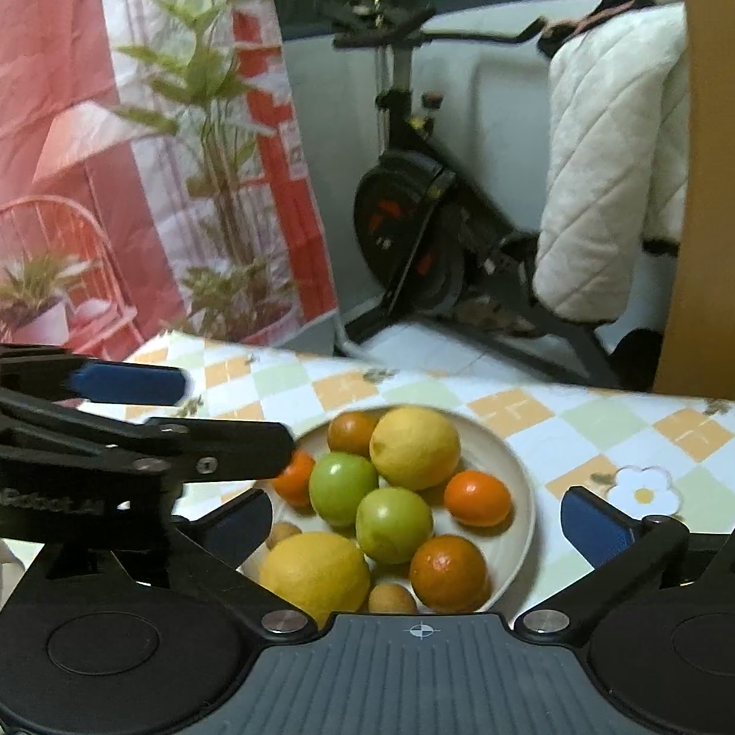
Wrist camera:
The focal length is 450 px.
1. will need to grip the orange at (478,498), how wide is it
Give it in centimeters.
approximately 4.3 cm
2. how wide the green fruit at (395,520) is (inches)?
approximately 1.7 in
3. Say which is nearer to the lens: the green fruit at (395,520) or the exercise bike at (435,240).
the green fruit
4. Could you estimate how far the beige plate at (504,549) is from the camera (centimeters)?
approximately 25.1 cm
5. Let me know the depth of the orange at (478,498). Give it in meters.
approximately 0.263 m
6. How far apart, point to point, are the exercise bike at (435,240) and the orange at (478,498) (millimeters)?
approximately 982 mm
